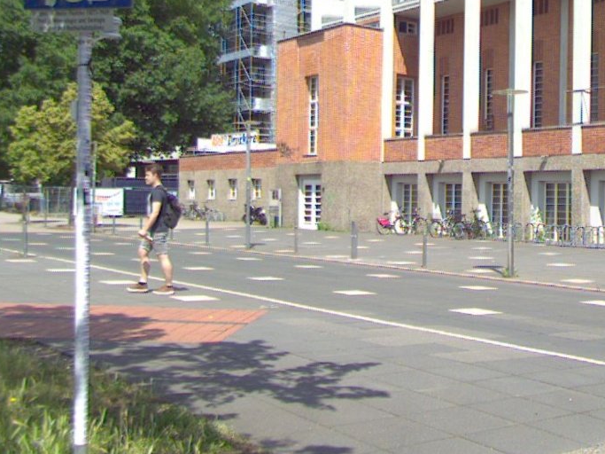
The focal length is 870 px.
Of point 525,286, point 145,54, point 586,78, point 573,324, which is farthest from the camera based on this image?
point 145,54

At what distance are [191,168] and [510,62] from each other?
3045 cm

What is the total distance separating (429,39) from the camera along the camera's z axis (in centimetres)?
4065

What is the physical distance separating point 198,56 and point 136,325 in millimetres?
58066

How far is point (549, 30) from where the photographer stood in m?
34.2

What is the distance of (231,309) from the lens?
1083 centimetres

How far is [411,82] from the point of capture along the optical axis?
41.3 metres

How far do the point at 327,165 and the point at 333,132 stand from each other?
60.4 inches

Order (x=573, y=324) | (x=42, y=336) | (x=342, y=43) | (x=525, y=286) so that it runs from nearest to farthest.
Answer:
(x=42, y=336)
(x=573, y=324)
(x=525, y=286)
(x=342, y=43)

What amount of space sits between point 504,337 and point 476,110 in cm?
3023

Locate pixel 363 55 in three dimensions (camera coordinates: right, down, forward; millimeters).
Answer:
(2819, -7512, 39551)

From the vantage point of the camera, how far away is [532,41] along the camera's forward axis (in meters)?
34.9

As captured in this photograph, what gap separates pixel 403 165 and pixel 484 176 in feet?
15.4

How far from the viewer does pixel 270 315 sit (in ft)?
34.0

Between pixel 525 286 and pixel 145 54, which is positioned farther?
pixel 145 54

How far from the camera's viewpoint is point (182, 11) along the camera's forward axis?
231ft

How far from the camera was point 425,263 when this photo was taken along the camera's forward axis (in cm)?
2002

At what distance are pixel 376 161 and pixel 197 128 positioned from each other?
1152 inches

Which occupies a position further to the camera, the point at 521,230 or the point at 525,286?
the point at 521,230

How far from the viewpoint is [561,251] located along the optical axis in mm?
23162

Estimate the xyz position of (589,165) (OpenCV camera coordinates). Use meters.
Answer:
(10.26, -2.10, 30.03)

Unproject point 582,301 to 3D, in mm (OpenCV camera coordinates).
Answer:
(4211, 1089, 12736)
